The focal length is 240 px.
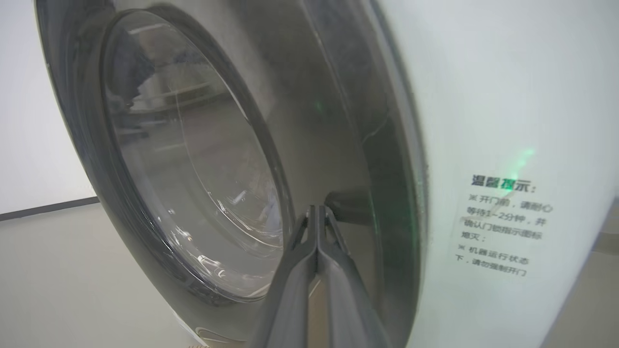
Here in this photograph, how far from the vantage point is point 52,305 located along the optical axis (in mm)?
667

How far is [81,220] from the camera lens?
1133mm

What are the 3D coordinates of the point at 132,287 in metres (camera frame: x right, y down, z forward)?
(-0.550, 0.353, 0.715)

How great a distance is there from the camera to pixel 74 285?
73.7 centimetres

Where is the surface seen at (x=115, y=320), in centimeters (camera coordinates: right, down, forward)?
(-52.0, 39.3, 60.9)

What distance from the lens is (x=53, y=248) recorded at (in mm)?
931

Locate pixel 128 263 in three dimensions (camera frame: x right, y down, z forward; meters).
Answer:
(-0.637, 0.314, 0.816)

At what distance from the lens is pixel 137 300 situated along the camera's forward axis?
666 millimetres

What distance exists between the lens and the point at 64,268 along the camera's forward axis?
0.814 meters

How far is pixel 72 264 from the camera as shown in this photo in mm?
832

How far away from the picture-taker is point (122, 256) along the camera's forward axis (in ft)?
2.808

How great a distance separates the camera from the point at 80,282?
2.458 feet
